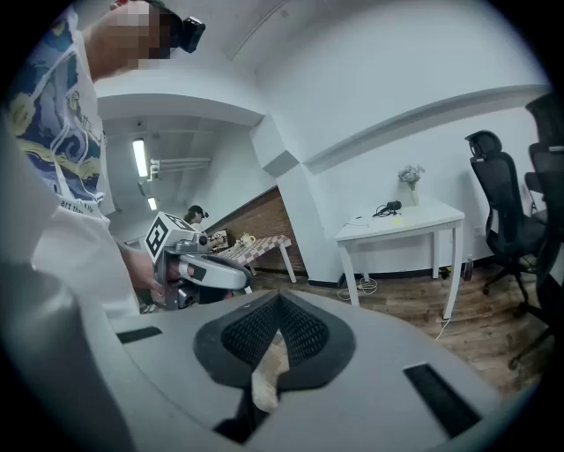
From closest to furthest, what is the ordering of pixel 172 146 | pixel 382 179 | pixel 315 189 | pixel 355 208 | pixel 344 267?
pixel 344 267
pixel 382 179
pixel 355 208
pixel 315 189
pixel 172 146

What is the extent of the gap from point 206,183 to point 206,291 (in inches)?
147.31

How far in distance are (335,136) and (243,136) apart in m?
1.544

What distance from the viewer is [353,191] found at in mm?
1253

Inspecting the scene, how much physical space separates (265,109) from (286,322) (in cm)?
189.1

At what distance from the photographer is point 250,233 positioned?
2682mm

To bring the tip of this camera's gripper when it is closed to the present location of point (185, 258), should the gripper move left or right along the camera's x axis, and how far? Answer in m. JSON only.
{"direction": "left", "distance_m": 0.138}

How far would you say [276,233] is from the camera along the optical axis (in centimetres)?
219.6

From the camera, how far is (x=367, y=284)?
1268 millimetres

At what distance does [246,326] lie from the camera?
6.6cm

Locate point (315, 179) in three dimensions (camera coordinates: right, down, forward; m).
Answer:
(0.392, -0.515, 1.484)

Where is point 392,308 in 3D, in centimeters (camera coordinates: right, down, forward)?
(96.5, 74.0, 84.7)

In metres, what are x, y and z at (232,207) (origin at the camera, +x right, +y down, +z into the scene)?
(-1.037, -0.349, 2.647)

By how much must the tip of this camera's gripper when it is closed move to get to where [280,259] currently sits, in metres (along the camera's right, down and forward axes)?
(-0.022, 0.564, 2.178)

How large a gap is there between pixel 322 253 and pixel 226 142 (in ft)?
8.415

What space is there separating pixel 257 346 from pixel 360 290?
1591mm

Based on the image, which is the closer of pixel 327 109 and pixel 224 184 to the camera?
pixel 327 109

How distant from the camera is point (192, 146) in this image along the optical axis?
2.430 m

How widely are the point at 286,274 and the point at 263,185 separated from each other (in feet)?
5.089

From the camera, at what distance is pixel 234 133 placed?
203.2 cm

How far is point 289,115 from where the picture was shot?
1.260m

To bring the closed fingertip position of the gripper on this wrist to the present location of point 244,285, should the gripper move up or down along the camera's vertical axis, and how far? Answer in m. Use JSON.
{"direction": "down", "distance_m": 0.036}

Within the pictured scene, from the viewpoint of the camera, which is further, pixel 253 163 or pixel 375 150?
pixel 253 163

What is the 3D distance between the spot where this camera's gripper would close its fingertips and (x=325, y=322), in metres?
0.058

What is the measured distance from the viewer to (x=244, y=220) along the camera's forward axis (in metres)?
2.708

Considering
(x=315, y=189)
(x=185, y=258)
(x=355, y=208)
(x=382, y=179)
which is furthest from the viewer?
(x=315, y=189)

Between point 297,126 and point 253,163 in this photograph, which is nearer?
point 297,126
